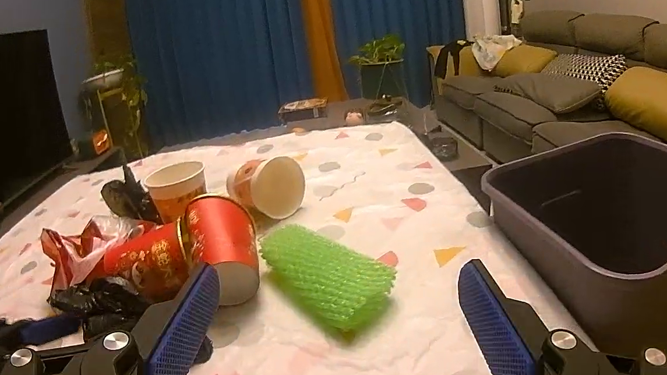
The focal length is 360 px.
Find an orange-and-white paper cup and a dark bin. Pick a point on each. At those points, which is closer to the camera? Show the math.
Orange-and-white paper cup: at (272, 185), depth ≈ 39.3 cm
Dark bin: at (628, 225), depth ≈ 33.3 cm
Comparison: 33.3 < 39.3
Closer: dark bin
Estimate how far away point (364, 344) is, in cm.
22.5
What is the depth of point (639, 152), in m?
0.313
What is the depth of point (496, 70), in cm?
234.7
